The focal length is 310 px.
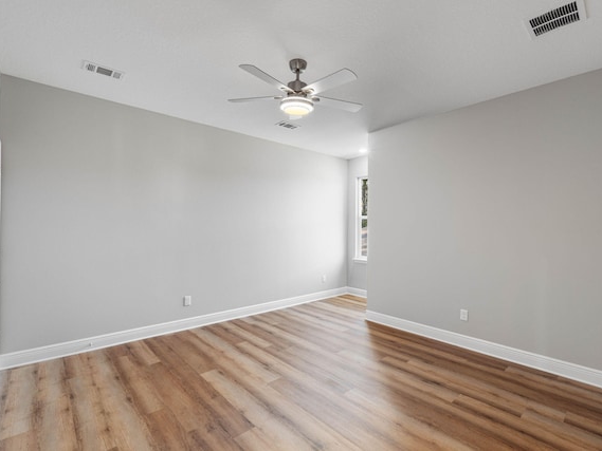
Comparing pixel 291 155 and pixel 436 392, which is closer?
pixel 436 392

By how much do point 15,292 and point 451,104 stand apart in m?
4.98

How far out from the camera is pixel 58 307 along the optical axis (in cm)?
344

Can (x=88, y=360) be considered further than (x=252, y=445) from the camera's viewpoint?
Yes

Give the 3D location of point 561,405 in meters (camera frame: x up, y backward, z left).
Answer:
(-1.40, -2.34, -2.03)

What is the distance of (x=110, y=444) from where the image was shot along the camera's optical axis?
2.06m

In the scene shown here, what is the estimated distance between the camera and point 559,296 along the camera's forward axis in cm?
284

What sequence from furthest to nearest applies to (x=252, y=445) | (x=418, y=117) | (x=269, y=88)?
(x=418, y=117), (x=269, y=88), (x=252, y=445)

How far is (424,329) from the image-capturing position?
12.8 ft

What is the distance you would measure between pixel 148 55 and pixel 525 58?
125 inches

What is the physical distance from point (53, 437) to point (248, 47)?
10.2 ft

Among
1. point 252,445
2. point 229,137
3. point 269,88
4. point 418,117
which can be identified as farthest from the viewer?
point 229,137

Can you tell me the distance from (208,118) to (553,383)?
15.6 feet

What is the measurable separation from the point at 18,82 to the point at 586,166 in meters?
5.45

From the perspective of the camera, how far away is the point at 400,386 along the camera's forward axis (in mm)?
2695

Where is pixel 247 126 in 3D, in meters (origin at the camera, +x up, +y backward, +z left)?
(1.43, -4.54, 0.76)

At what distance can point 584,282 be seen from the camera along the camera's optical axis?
269 cm

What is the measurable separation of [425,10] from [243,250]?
3.84 m

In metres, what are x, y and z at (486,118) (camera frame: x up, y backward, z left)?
(1.18, -3.36, -2.05)

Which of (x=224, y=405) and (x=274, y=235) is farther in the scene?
(x=274, y=235)

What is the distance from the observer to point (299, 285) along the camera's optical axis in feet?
18.6

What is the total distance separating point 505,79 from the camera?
2.89m

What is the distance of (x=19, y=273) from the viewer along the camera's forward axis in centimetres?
325
